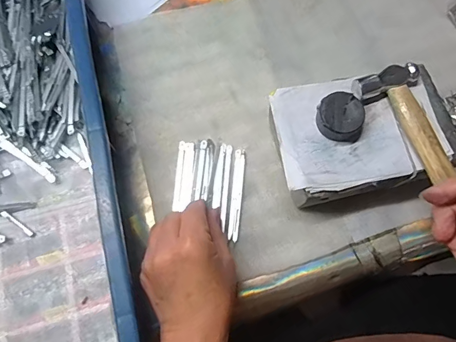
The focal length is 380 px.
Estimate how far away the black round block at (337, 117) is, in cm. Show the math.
Endpoints: (340, 91), (340, 142)
Actual size ≈ 4.4 cm
Apparent size = 142 - 91 = 51 px
Distance from the camera = focal length × actual size / apparent size = 380 × 4.4 / 51 = 32.8 cm
